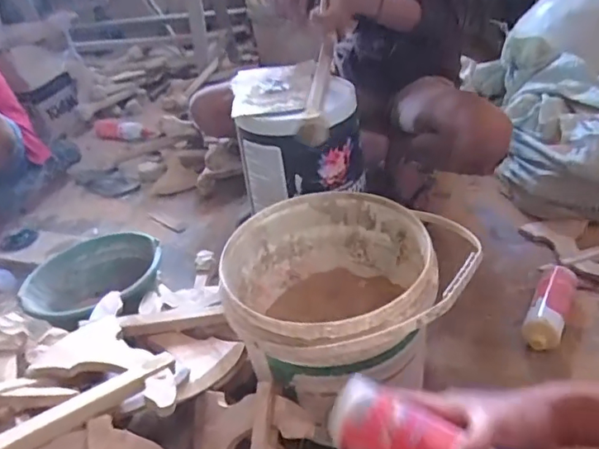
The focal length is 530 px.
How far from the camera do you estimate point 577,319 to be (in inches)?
38.62

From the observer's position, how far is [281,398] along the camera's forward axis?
69.8 cm

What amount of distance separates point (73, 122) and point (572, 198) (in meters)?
1.623

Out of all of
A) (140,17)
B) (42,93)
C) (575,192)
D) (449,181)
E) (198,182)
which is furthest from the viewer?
(140,17)

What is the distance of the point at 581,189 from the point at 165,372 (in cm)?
97.3

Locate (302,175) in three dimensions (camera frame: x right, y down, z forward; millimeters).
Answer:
(7, -103, 1107)

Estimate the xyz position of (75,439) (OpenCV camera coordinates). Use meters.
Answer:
(-0.256, 0.246, 0.616)

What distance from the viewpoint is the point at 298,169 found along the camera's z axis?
43.13 inches

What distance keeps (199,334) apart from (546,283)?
25.65 inches

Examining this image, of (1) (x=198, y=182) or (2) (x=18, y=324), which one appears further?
(1) (x=198, y=182)

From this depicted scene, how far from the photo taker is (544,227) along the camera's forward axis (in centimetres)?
122.7

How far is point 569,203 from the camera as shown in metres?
1.192

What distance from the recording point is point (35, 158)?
151.5 cm

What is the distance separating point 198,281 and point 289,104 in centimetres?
44.1

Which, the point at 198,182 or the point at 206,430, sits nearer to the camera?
the point at 206,430

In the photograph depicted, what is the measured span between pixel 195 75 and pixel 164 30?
0.730 meters

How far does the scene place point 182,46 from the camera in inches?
89.14

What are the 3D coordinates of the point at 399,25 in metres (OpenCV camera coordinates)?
(0.218, -0.433, 1.144)

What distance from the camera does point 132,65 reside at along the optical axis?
7.533ft

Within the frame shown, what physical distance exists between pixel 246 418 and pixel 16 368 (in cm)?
31.4

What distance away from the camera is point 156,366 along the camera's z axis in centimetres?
71.4

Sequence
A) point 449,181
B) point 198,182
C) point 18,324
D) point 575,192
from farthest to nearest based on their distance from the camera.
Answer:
point 198,182 > point 449,181 > point 575,192 > point 18,324

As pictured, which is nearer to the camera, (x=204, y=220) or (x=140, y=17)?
(x=204, y=220)
